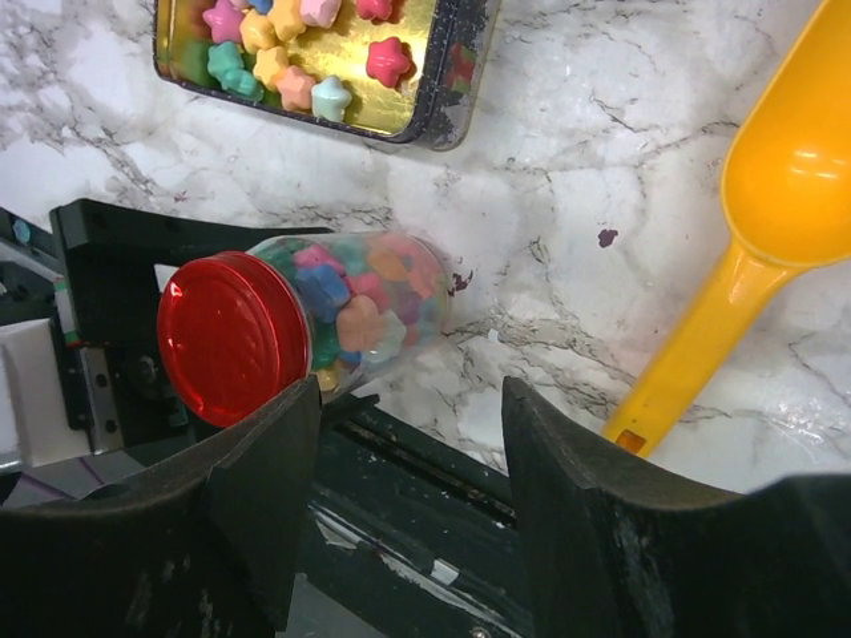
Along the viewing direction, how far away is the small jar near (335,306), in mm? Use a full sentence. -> The camera sees the small jar near (335,306) at a depth of 200 millimetres.
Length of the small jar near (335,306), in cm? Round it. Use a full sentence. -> The true length of the small jar near (335,306), not its pixel size, is 14 centimetres.
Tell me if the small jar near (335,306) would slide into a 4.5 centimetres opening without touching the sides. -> No
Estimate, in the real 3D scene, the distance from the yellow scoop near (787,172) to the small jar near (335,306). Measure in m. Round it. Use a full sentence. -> The vector from the yellow scoop near (787,172) to the small jar near (335,306) has a length of 0.17 metres.
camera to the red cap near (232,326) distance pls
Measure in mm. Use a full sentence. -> The z-distance from the camera to the red cap near (232,326) is 181 millimetres.
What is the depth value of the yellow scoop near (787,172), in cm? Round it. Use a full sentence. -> Measured from the camera, the yellow scoop near (787,172) is 18 centimetres away.
